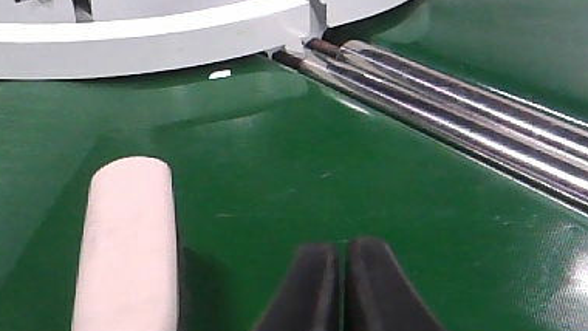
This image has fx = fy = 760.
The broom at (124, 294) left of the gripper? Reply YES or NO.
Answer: YES
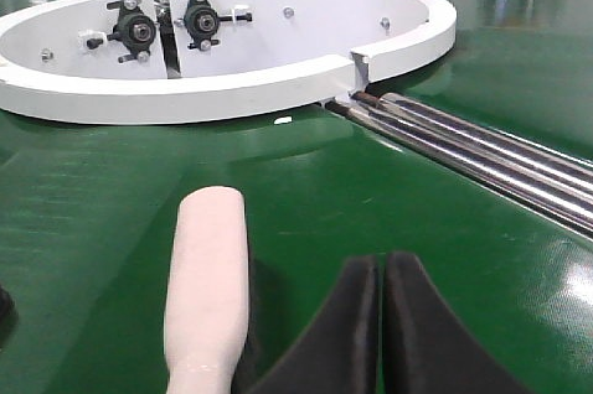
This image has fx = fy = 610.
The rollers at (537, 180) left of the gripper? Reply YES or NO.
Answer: NO
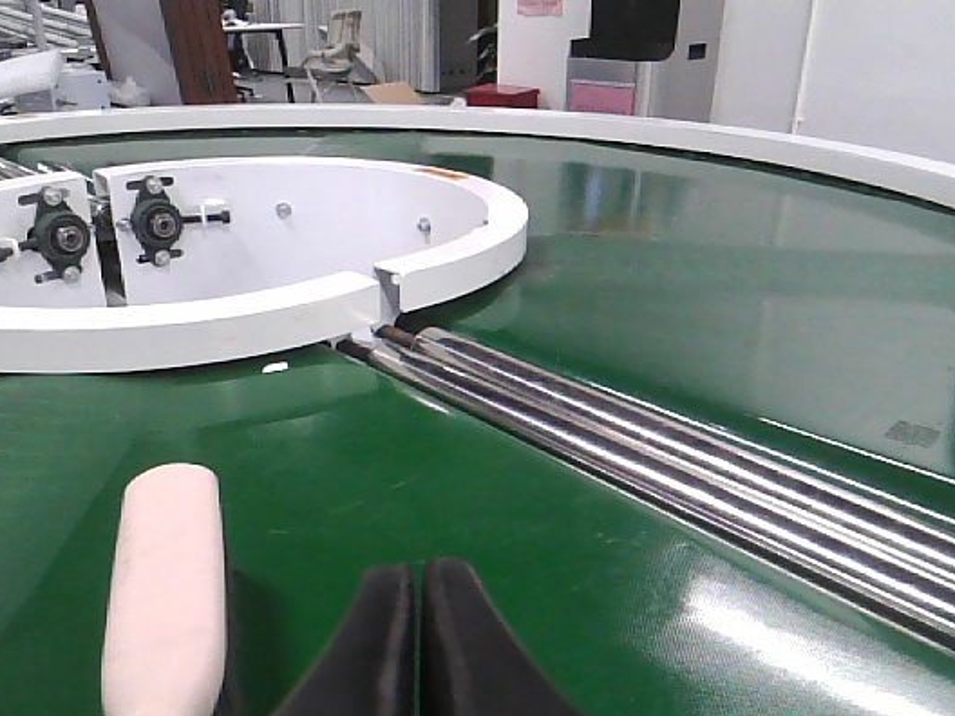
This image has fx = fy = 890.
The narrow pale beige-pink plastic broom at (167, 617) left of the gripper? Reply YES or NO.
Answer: YES
